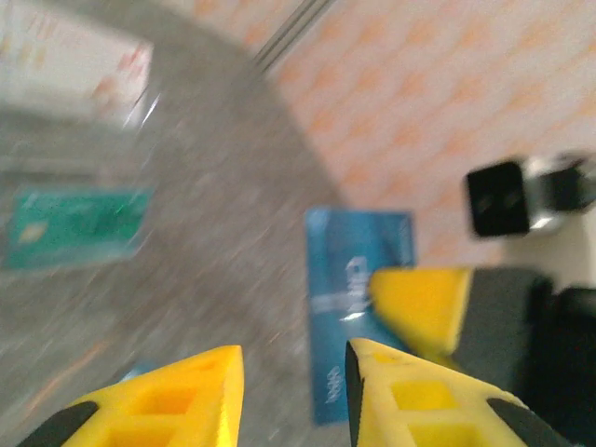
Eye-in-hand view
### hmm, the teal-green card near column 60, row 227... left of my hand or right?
Left, as far as I can tell.

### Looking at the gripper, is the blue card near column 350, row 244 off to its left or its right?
I'm going with right.

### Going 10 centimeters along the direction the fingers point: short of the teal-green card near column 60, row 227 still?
Yes

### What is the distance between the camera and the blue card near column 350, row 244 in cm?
About 15.5 centimeters from the camera.

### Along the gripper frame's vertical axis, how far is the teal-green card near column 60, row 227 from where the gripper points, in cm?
Move the gripper 2.8 centimeters down.

